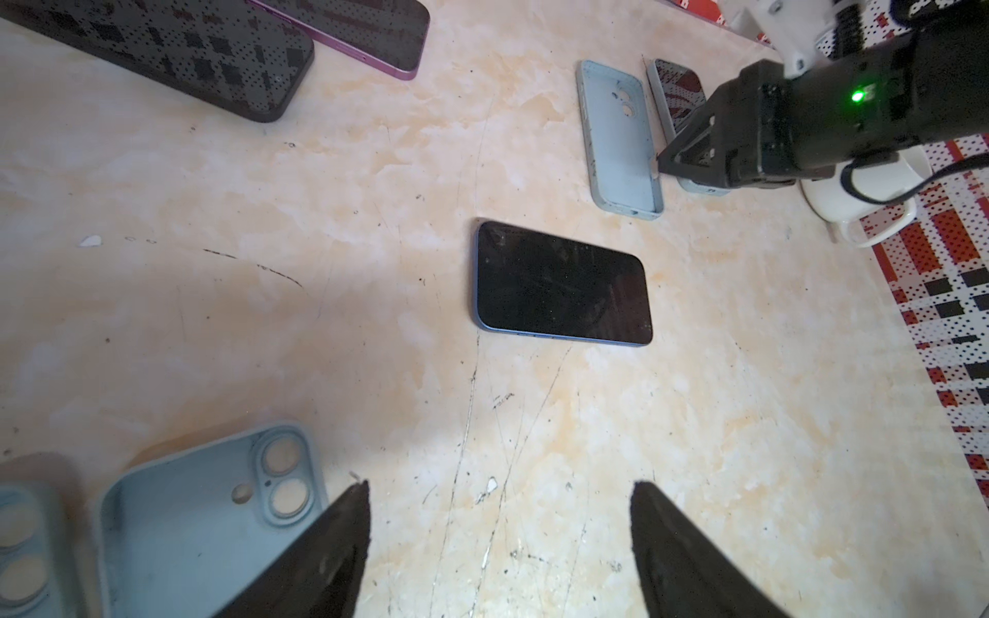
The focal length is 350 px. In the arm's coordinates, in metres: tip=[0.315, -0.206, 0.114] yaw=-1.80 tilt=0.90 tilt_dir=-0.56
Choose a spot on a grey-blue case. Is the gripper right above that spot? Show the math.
Grey-blue case: pixel (623, 172)
Spot straight below the gripper: (422, 479)
Gap right in the image ≈ 0.160 m
Gap up in the image ≈ 0.231 m
Image right, in the arm's axes = (cos(yaw), sin(yaw)) = (cos(-1.80), sin(-1.80)) = (-0.227, -0.974)
Image up, in the arm's axes = (-sin(yaw), cos(yaw)) = (0.974, -0.227)
Move = gap right × image right + gap up × image up = 0.160 × (-0.227, -0.974) + 0.231 × (0.974, -0.227) = (0.189, -0.208) m
New position = tip + move = (0.315, -0.206) + (0.189, -0.208) = (0.504, -0.414) m
Length of the move = √(0.189² + (-0.208)²) = 0.281 m
Lined up (within 0.02 m)? 0.281 ≥ 0.02, so no
